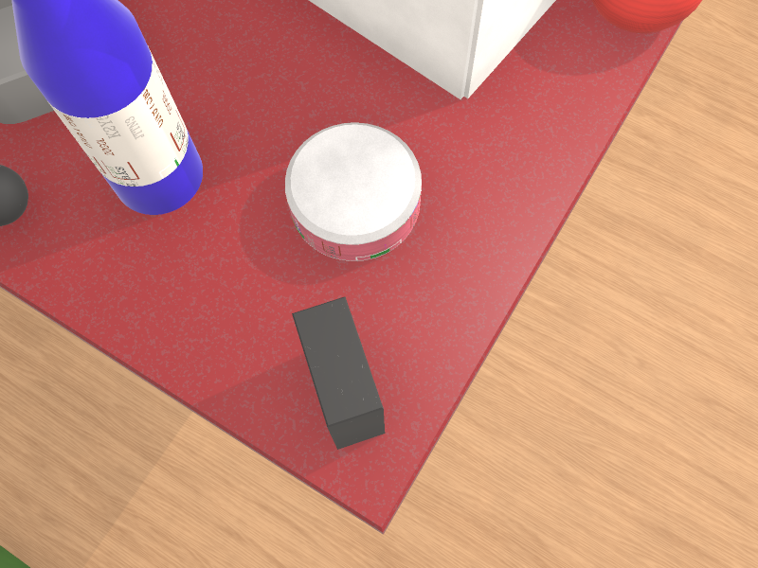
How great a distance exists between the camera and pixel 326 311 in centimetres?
39.5

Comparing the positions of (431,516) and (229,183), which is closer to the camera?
(229,183)

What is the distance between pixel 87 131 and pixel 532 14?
1.014ft

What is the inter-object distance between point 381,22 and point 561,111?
13.8 cm

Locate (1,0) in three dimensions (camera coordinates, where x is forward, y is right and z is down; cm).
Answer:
(55.2, -27.4, -20.6)

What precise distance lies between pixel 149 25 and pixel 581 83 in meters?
0.314

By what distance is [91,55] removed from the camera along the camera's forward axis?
361 millimetres

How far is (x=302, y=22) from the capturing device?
55.3 centimetres

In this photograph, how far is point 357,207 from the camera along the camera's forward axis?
0.461m

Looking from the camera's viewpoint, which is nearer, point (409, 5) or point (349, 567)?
point (409, 5)

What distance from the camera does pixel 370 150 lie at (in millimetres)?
475

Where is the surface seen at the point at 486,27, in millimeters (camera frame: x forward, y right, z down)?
(469, 66, -158)

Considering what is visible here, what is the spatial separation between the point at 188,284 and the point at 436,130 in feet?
0.642

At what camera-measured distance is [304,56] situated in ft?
1.781

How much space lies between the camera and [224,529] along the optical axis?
3.560ft

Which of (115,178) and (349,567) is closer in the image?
(115,178)

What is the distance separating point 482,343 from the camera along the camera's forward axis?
46.6 cm
